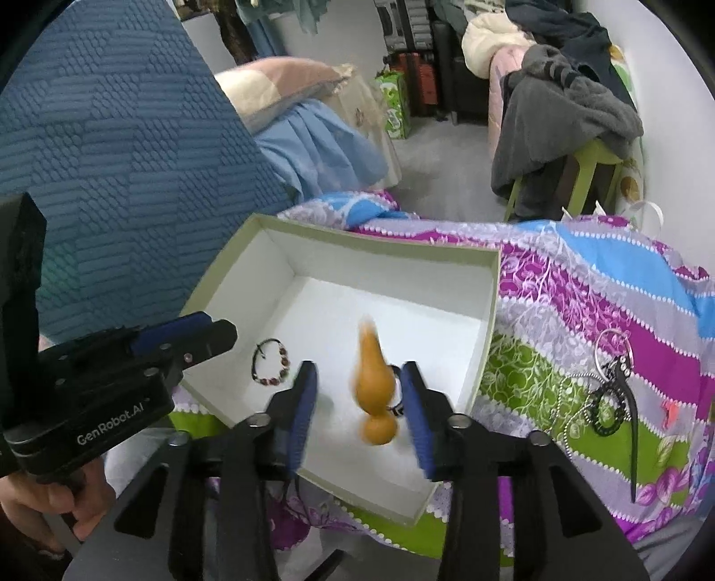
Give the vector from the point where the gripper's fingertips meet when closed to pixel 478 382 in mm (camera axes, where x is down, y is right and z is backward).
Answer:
(11, 68, -9)

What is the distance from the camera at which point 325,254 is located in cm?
27.0

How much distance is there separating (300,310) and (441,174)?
99.7 centimetres

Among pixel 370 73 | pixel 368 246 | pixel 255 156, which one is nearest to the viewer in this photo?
pixel 368 246

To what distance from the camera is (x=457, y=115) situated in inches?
48.34

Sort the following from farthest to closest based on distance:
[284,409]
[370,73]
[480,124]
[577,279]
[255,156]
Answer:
[370,73] > [480,124] > [255,156] > [577,279] > [284,409]

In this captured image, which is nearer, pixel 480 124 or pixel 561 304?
pixel 561 304

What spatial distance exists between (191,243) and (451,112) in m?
1.538

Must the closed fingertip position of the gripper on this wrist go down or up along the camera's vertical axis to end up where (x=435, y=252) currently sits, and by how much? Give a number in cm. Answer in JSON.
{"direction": "up", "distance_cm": 7.0}

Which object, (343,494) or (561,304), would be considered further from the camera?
(561,304)

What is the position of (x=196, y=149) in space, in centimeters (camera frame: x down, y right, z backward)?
(-17.4, -18.6, -24.7)

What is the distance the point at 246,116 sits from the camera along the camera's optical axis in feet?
1.017

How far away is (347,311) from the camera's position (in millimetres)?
308

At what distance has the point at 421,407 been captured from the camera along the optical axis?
0.287ft

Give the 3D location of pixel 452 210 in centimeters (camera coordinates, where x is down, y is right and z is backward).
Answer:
(-31.9, 35.1, -92.3)

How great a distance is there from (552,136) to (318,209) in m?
0.568

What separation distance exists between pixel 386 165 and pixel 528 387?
0.572 meters

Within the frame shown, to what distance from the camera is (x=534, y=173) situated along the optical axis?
2.042 ft

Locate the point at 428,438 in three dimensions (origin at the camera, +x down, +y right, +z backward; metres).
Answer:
(0.042, 0.022, -0.073)

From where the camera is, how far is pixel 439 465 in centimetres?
6.4

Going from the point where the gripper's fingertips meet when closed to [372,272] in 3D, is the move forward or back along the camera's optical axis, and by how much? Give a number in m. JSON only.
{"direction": "forward", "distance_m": 0.130}

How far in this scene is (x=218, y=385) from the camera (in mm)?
271

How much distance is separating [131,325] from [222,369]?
0.388 feet

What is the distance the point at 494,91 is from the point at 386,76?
535 mm

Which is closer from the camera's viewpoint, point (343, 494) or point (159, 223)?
point (343, 494)

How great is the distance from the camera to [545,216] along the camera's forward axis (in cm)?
77.9

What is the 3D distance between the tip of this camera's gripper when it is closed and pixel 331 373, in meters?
0.153
